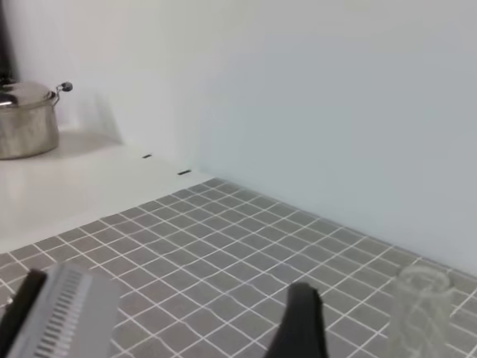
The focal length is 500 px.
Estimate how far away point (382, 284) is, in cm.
70.2
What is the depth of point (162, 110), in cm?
114.5
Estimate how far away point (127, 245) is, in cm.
79.9
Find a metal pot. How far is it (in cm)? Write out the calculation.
Position in the image: (28, 123)
Edge pixels: (36, 83), (36, 154)
Apparent size = 154 - 83 = 71 px
True size: about 18.0 cm
Depth = focal length * true size / apparent size = 500 * 18.0 / 71 = 126.8 cm
